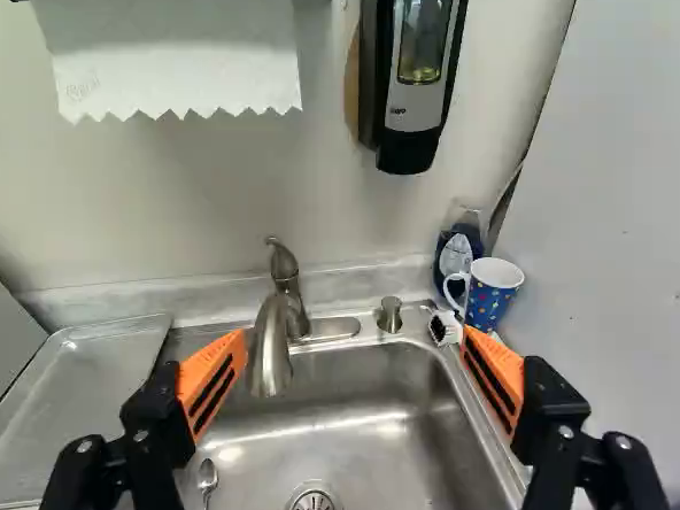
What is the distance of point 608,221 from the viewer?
328mm

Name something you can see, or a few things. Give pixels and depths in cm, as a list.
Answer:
- metal faucet [275, 333]: 31.4 cm

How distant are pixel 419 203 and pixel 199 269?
0.471 meters

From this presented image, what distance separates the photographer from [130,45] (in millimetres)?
230

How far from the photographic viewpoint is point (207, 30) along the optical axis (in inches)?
9.24

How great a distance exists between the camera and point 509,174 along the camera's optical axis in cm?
52.4

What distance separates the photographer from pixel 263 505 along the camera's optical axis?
49.6cm

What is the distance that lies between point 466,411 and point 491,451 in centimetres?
6.2

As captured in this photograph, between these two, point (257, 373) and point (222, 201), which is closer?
point (257, 373)

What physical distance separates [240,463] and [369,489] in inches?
10.51

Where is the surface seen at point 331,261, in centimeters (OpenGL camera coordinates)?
(-1.8, -1.5, -60.9)

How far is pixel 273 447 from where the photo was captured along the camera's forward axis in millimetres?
566

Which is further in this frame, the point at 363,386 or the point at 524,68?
the point at 363,386

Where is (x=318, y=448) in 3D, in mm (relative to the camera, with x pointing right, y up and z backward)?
(-45, -413, -563)

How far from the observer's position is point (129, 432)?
100mm

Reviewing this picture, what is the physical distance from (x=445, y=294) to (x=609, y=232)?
28.1 cm

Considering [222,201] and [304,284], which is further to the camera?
[304,284]

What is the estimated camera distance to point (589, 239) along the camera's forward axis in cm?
35.3
